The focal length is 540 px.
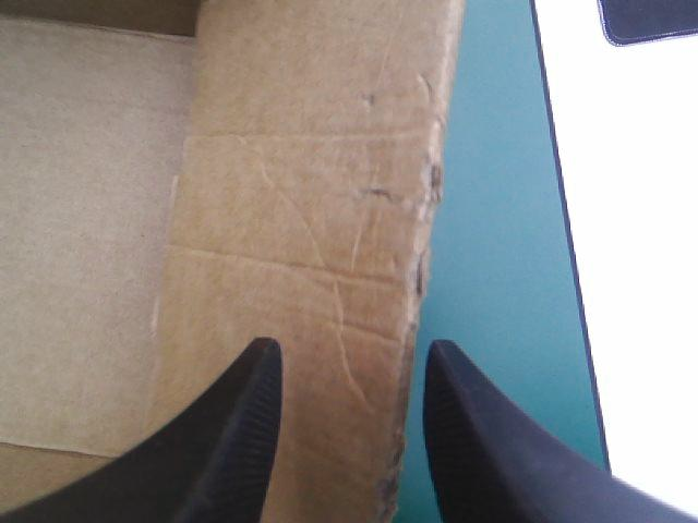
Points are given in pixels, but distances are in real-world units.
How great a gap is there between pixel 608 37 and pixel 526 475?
236mm

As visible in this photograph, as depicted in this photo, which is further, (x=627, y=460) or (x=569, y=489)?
(x=627, y=460)

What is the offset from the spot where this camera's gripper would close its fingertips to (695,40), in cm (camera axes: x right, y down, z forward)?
(15.7, -12.2, 12.6)

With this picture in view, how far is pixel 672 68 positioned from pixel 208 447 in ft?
0.859

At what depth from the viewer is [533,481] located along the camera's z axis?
69 millimetres

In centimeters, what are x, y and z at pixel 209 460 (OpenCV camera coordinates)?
(-1.8, 3.0, 7.2)

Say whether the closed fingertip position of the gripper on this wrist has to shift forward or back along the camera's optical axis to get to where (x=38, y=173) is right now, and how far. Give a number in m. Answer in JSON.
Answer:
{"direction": "forward", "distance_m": 0.105}

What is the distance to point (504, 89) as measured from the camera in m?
0.242

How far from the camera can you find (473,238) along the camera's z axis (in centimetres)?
23.8

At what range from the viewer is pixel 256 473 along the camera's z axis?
9.7 centimetres

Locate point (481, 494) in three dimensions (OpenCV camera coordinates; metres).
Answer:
(0.019, 0.037, 0.078)

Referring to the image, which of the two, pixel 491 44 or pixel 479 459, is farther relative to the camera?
pixel 491 44

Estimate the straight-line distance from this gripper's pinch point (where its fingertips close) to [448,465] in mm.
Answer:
31

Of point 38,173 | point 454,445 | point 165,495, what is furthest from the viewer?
point 38,173

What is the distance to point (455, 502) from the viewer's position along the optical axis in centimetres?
9.5

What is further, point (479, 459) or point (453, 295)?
point (453, 295)

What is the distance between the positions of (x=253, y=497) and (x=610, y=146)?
0.220 metres

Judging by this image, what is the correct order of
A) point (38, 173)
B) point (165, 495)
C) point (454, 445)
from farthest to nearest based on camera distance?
point (38, 173), point (454, 445), point (165, 495)

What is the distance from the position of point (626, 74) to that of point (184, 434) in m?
0.248

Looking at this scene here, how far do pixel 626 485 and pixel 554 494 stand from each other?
11 mm

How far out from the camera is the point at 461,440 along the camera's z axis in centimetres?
9.1

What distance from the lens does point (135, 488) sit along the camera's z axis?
0.213ft

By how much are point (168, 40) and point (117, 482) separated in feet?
0.674

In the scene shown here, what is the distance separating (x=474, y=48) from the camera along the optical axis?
0.793ft

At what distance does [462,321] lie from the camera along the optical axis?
236 millimetres

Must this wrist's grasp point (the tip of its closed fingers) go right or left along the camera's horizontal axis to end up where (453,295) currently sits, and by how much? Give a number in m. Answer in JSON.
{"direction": "right", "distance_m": 0.045}

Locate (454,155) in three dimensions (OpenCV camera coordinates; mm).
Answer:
(47, -36, 239)
